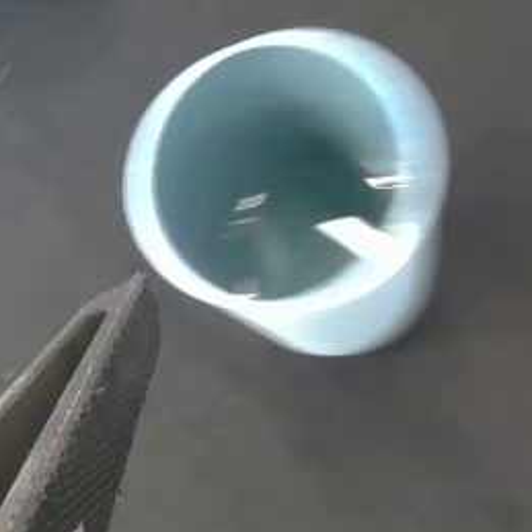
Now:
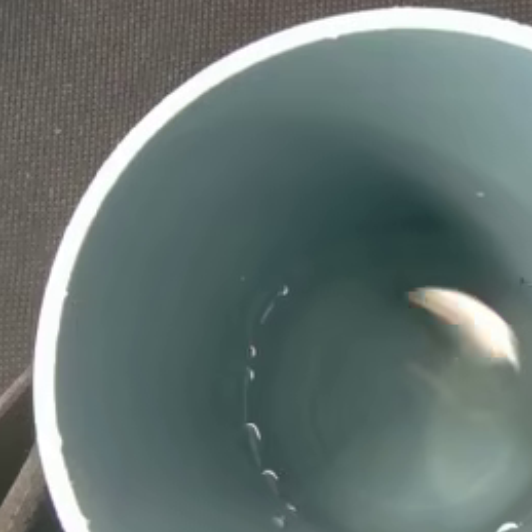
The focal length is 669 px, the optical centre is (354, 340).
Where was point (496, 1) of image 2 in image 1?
[391, 30]
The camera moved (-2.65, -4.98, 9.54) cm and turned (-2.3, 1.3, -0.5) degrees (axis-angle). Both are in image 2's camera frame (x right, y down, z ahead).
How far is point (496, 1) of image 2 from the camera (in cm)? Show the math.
Match in image 1: (391, 30)
Lens distortion: small
Without the rotation = (391, 30) rotated by (2.3, -1.3, 0.5) degrees = (379, -3)
Parallax in x = 379 - 496 = -117 px
Pixels from centre = 379 - 354 = 25 px
Depth = (focal length * move right - pixels from centre * move ahead) / parallax = (669 * (-2.65) - 25 * 9.54) / (-117) = (-1772.85 - 238.5) / (-117) = -2011.35 / (-117) = 17.2 cm
